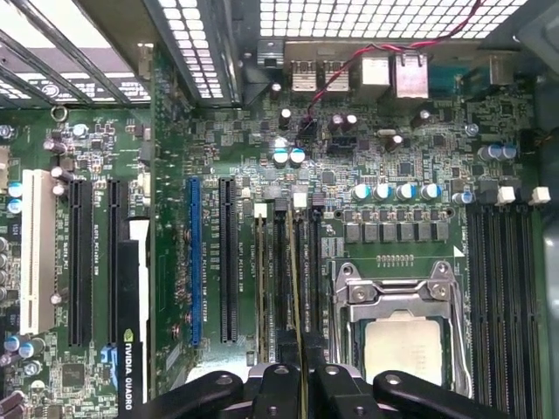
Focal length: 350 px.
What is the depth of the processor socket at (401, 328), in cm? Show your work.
True size ≈ 7.4 cm
Opposite edges: (333, 328), (462, 328)
Apparent size = 462 - 333 = 129 px
Distance from the camera = focal length × true size / apparent size = 350 × 7.4 / 129 = 20.1 cm
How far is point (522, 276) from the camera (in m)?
0.201
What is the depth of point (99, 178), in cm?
19.6
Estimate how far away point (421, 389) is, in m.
0.102
